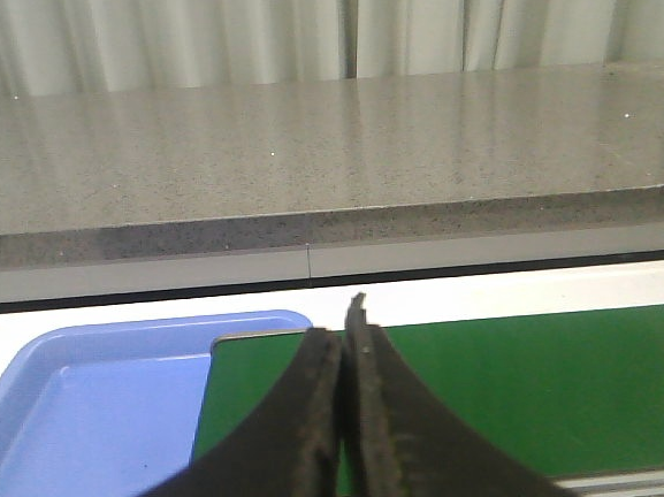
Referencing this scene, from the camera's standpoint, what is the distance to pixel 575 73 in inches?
42.70

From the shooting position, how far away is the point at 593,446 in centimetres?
33.5

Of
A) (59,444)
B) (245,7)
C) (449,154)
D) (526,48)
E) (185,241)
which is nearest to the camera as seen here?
(59,444)

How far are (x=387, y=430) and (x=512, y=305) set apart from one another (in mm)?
537

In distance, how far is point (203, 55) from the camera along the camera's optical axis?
1.12m

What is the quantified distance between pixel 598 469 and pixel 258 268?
0.39m

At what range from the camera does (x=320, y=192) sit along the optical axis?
0.63m

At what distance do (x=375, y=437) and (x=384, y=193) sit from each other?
1.805ft

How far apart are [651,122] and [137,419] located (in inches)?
29.31

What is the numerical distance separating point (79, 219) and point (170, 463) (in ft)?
0.96

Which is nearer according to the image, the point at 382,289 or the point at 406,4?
the point at 382,289

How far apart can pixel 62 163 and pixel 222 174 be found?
9.06 inches

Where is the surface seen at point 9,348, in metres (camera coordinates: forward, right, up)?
(0.564, -0.314, -0.097)

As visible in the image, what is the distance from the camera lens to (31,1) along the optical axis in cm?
104.8

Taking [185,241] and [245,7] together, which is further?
[245,7]

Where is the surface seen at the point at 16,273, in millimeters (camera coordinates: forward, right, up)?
(604, -330, -26)

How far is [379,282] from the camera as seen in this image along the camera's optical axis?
642 mm

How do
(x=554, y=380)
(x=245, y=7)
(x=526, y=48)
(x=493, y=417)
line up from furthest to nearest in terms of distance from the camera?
(x=526, y=48) → (x=245, y=7) → (x=554, y=380) → (x=493, y=417)

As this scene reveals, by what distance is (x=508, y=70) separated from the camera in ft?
3.75

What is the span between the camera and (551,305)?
1.904 feet

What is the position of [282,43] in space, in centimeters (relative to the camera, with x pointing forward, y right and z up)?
(112.5, -9.9, 41.2)

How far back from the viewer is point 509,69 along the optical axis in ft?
3.78

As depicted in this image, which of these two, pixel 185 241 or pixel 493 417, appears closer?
pixel 493 417
